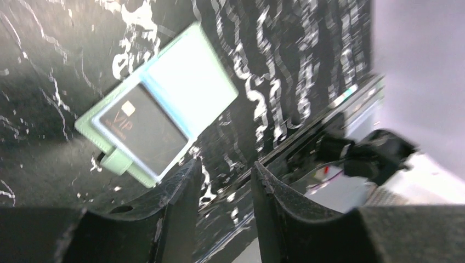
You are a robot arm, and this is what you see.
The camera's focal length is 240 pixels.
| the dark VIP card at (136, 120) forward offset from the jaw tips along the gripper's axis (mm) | 74 |
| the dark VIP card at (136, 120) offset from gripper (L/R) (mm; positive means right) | -87 |
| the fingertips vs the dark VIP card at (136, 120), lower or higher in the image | lower |
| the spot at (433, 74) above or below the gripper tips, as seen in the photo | above |
